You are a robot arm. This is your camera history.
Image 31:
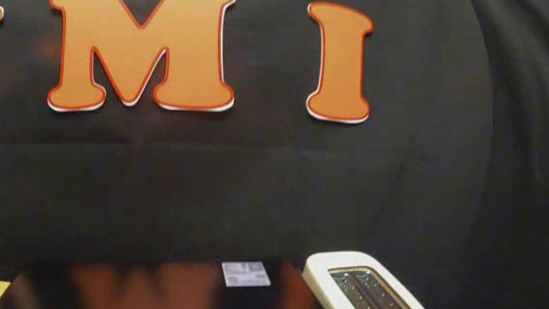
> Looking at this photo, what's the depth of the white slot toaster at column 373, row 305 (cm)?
32 centimetres
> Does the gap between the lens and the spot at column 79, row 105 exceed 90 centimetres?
No
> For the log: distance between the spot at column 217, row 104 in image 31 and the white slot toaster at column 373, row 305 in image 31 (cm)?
46 centimetres
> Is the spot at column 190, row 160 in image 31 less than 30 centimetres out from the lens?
No
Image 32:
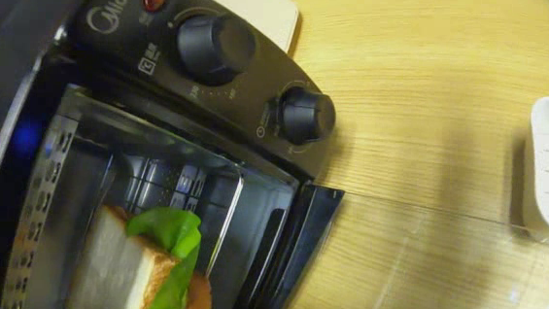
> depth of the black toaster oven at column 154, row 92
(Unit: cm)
10 centimetres
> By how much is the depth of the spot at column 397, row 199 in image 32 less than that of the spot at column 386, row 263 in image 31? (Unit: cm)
58 centimetres
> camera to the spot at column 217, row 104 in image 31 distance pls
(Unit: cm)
59 centimetres
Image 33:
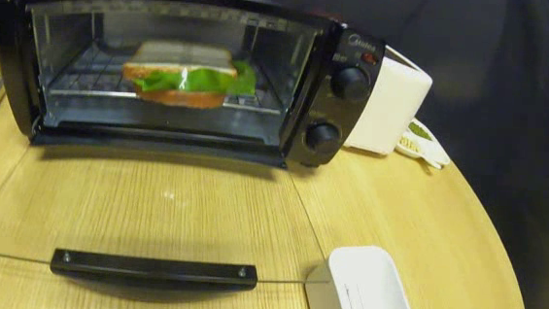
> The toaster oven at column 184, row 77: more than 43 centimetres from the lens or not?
No
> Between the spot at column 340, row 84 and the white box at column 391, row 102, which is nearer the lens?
The spot at column 340, row 84
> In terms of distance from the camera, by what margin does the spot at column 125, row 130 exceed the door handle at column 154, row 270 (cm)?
11 centimetres
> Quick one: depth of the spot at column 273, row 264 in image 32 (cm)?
18 centimetres
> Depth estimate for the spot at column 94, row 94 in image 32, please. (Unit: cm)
9 centimetres
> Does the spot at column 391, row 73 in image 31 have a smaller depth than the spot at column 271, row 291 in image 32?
No
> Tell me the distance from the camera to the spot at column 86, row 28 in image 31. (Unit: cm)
49 centimetres
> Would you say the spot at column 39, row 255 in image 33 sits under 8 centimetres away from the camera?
No
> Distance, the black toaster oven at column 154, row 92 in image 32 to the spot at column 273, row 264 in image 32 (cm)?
14 centimetres
